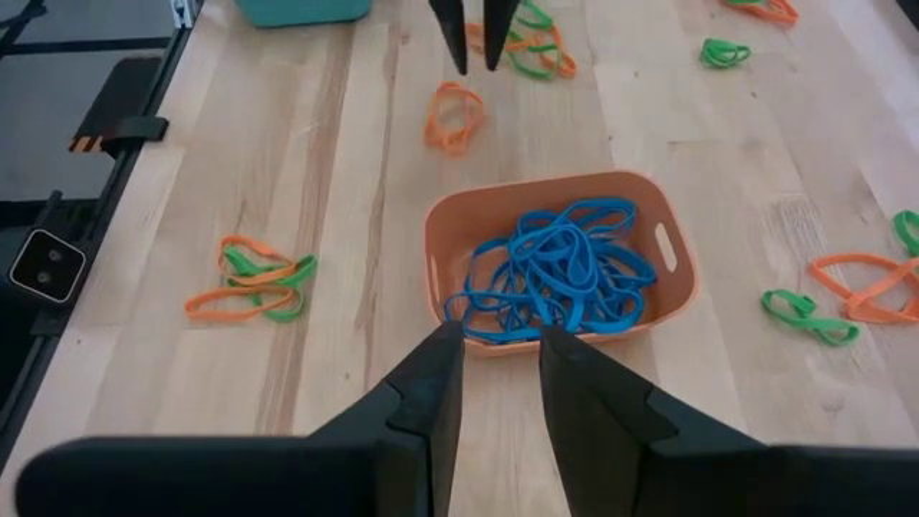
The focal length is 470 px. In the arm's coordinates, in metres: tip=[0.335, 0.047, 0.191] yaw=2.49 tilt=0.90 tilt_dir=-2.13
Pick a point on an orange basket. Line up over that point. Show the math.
Orange basket: pixel (474, 217)
Where the gripper would land: (518, 459)
Gap right in the picture ~ -0.021 m
Gap up in the picture ~ 0.150 m
Picture right, in the arm's axes = (cos(yaw), sin(yaw)) = (cos(2.49), sin(2.49)) = (-0.795, 0.606)
Picture up, in the arm's axes = (-sin(yaw), cos(yaw)) = (-0.606, -0.795)
Move = gap right * picture right + gap up * picture up = -0.021 * (-0.795, 0.606) + 0.150 * (-0.606, -0.795) = (-0.074, -0.132) m
Goal = tip + move = (0.335, 0.047) + (-0.074, -0.132) = (0.261, -0.085) m
Length of the move = sqrt((-0.074)**2 + (-0.132)**2) = 0.151 m
Lined up to begin with (within 0.02 m)? 0.151 >= 0.02, so no
